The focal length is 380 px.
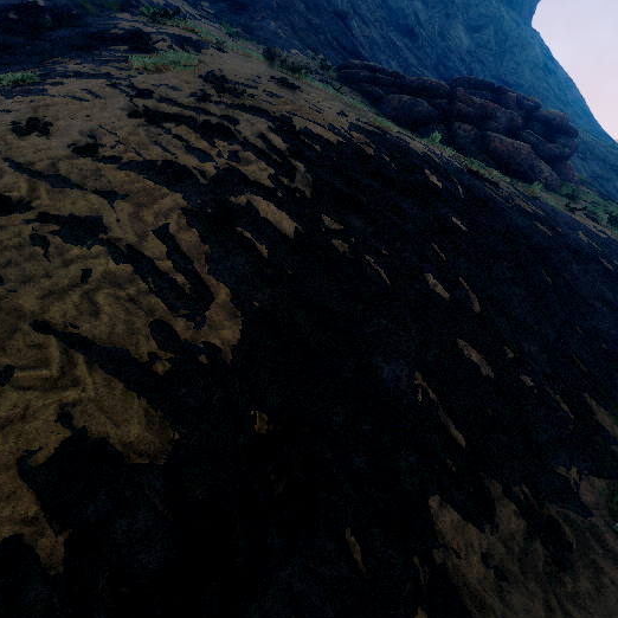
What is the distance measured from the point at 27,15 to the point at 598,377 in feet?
55.6

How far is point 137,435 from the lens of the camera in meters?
2.33

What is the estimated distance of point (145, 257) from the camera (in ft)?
11.2

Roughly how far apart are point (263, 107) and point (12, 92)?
3.89m

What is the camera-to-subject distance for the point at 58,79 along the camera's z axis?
6795 mm

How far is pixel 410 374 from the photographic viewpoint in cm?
413

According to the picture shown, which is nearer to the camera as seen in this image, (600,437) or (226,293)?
(226,293)

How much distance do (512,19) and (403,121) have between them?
5364 centimetres

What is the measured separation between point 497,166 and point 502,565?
16.5 m

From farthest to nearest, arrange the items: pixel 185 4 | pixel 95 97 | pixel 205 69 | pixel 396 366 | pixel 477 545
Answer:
pixel 185 4, pixel 205 69, pixel 95 97, pixel 396 366, pixel 477 545

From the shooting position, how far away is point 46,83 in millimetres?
6620

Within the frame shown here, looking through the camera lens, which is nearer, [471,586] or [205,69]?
[471,586]

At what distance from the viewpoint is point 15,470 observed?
6.09ft

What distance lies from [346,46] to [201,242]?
25805mm

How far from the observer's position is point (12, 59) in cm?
996

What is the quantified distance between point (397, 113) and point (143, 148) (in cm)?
1279

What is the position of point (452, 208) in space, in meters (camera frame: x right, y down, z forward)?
(2.97, -2.07, 7.56)

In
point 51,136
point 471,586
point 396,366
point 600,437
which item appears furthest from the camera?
point 600,437

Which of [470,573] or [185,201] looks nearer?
[470,573]

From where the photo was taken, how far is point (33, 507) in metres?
1.78

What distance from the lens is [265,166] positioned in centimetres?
553

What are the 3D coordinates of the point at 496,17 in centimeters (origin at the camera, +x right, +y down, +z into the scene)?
(2488, -3870, 4780)

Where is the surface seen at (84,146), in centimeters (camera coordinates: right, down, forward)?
(-259, -190, 454)
